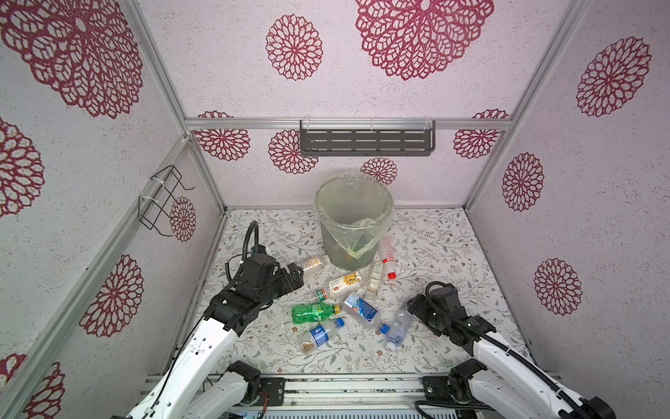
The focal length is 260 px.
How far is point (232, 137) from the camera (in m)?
1.00
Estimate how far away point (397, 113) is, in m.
0.94
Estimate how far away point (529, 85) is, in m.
0.85
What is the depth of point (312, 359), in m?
0.81
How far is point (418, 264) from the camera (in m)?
1.04
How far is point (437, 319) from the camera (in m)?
0.71
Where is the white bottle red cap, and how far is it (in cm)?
(386, 248), 102.0 cm
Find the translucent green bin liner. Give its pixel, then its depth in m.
(363, 205), 0.970 m
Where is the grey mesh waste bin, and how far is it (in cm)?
(354, 217), 80.9 cm
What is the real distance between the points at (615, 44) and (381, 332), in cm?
96.1
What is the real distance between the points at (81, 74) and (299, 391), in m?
0.95
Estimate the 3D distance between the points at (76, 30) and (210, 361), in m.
0.76
